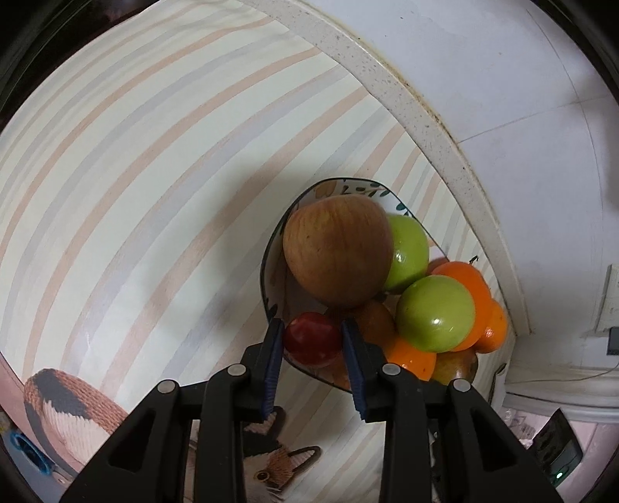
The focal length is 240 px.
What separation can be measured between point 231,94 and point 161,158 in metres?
0.08

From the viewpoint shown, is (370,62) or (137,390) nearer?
(137,390)

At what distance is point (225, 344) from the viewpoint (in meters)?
0.15

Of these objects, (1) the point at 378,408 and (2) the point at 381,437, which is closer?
(1) the point at 378,408

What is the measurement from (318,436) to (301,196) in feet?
0.66

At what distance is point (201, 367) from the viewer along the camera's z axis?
137 millimetres

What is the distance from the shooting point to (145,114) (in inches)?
4.82

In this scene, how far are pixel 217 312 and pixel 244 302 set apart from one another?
0.065ft

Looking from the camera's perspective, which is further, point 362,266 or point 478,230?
point 478,230

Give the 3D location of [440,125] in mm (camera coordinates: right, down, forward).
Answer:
(155, -164, 217)

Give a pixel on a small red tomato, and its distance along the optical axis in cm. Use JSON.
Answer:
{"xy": [312, 339], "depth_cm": 10.8}

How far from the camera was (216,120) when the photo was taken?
0.490 ft

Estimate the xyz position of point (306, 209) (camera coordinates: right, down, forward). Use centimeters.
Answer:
(-0.2, -2.6, 11.6)

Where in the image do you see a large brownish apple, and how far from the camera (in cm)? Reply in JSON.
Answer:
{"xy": [336, 249], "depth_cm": 10.9}

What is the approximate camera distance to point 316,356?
0.11m

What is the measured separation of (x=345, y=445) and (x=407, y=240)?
203 mm

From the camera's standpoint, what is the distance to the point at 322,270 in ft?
0.37

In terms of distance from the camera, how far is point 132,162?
0.396 feet

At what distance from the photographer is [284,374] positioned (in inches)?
6.44
